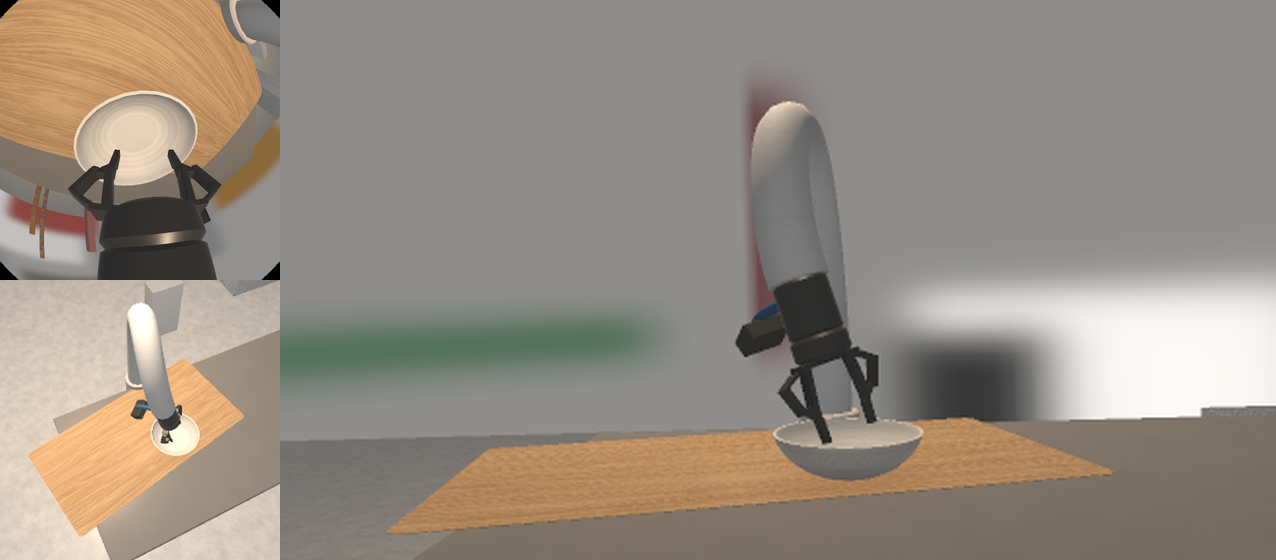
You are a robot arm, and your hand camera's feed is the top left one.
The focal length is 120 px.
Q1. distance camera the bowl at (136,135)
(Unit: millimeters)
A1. 171 millimeters

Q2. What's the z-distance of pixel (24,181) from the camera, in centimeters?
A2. 138.8 centimeters

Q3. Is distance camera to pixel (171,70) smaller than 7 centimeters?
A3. no

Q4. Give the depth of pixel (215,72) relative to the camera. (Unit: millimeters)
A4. 126 millimeters

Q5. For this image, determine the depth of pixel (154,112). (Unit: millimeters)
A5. 148 millimeters

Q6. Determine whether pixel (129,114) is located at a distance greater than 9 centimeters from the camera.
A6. yes

